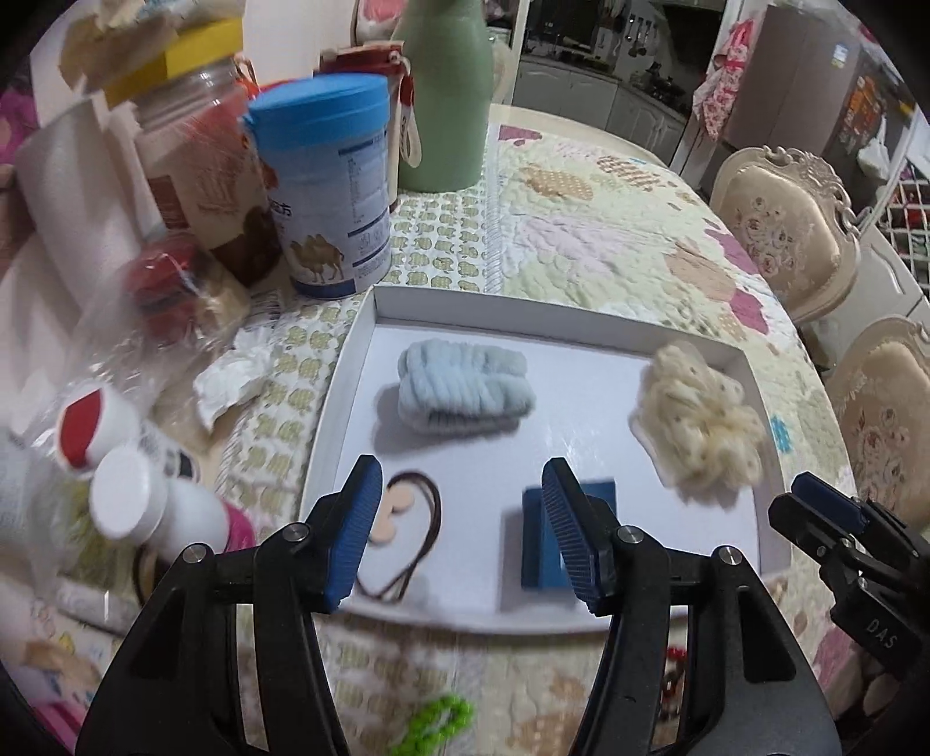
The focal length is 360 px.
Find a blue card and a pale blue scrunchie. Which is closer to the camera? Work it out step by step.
Blue card: pixel (532, 541), depth ≈ 18.3 cm
Pale blue scrunchie: pixel (465, 387), depth ≈ 20.4 cm
Depths: 18.3 < 20.4
Answer: blue card
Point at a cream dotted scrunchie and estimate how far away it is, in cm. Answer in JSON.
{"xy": [701, 422], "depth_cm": 21.7}
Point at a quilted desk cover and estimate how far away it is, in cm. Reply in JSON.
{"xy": [611, 233], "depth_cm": 38.3}
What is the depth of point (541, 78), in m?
2.183
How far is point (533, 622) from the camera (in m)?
0.168
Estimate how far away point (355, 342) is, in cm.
23.4
